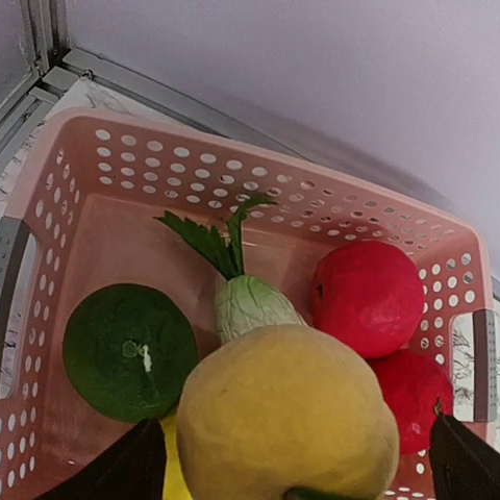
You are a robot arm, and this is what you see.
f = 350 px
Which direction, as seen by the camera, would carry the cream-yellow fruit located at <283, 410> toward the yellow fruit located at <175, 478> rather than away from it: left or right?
left
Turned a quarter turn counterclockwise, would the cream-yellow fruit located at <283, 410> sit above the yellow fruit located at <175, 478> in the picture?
yes
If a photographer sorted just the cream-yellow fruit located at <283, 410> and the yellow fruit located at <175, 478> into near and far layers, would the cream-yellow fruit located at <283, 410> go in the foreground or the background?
the foreground
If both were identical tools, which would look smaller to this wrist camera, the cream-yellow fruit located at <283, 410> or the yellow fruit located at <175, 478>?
the yellow fruit
